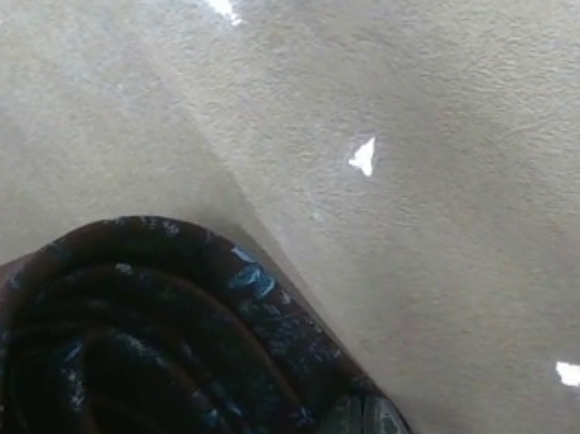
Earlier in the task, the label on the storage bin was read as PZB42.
**Any idea how far the point near (504,138) is from the spot at pixel (351,168)? Roughly is fine. Use a full sentence.**
As the crow flies, the point near (504,138) to the spot at pixel (351,168) is 0.03 m.

**Q: distance between the spot at pixel (429,403) and the spot at pixel (390,224)? Roughly is fine. Use a full sentence.**
The distance separating the spot at pixel (429,403) and the spot at pixel (390,224) is roughly 0.04 m.

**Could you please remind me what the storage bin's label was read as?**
The storage bin's label was read as PZB42.

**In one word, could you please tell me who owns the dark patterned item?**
Unknown

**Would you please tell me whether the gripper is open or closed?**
The gripper appears to be closed.

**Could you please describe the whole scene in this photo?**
A dark, coiled item with a bluish pattern fills the lower left of the view, and it looks like rolled or folded fabric. Behind it is a plain beige surface with a slight texture, a soft shadow and a few bright white spots that look like reflected light.

**Looking at this photo, what's the depth of the point near (504,138)? Roughly is fine. Use a full sentence.**
The camera is separated from the point near (504,138) by 0.12 m.

**What distance is the spot at pixel (429,403) from the camera at? Roughly is fine. Use a full sentence.**
The spot at pixel (429,403) has a depth from the camera of 0.14 m.

